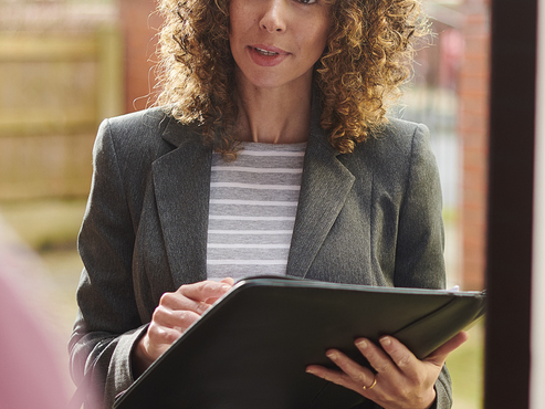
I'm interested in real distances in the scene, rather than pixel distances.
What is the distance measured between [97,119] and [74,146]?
26 centimetres

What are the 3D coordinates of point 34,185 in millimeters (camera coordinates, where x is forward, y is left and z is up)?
(9243, 1742, 141)

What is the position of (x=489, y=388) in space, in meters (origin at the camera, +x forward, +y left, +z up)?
(1.19, -0.22, -0.19)

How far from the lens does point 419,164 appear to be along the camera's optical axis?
1.91 metres

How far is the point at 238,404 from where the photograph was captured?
1.62 meters

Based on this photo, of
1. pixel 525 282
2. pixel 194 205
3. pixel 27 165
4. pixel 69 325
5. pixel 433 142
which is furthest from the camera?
pixel 433 142

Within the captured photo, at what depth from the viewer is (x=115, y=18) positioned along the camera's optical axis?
9.37m

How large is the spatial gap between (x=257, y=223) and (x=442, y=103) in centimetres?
1295

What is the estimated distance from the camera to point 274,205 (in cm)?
187

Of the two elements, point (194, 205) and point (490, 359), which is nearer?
point (490, 359)

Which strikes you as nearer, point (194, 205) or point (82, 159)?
point (194, 205)

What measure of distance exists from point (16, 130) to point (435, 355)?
7.82 meters

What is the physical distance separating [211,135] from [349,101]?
22cm

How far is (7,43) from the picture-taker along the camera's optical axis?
920 centimetres

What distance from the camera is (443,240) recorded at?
1913 millimetres

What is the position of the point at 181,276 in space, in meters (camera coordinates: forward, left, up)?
(1.79, 0.13, -0.11)

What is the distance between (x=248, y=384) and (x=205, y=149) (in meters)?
0.46

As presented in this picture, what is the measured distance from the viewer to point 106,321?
189 cm

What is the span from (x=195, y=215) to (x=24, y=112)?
25.0ft

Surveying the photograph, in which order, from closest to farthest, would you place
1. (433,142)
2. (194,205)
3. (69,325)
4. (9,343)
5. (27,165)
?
1. (9,343)
2. (194,205)
3. (69,325)
4. (27,165)
5. (433,142)

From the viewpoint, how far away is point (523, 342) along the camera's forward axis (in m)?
1.13

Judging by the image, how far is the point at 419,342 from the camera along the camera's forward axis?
5.11 ft

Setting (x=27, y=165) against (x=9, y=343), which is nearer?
(x=9, y=343)
